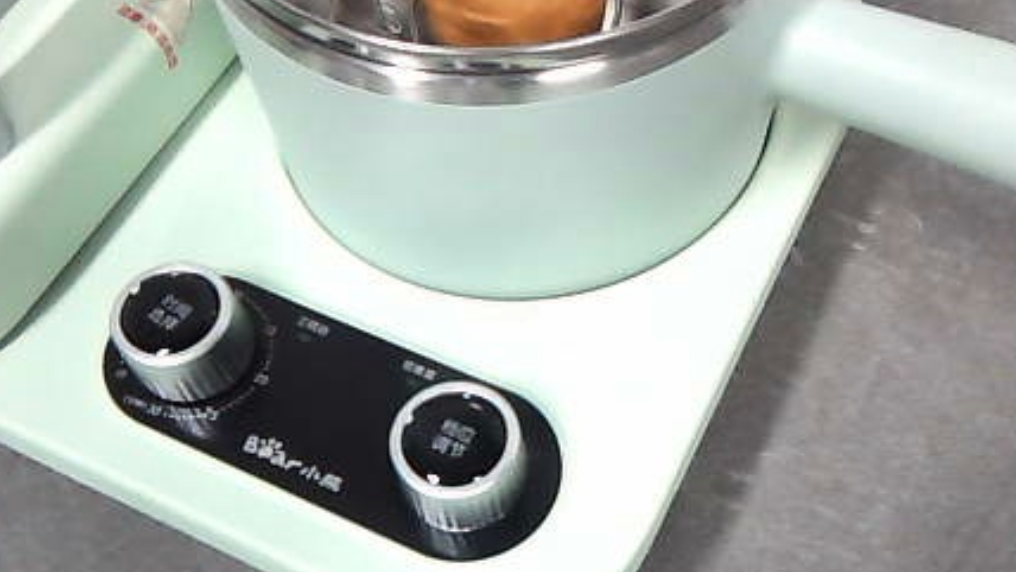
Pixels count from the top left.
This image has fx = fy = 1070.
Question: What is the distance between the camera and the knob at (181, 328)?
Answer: 282 mm

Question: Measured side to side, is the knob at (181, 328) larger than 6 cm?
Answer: No

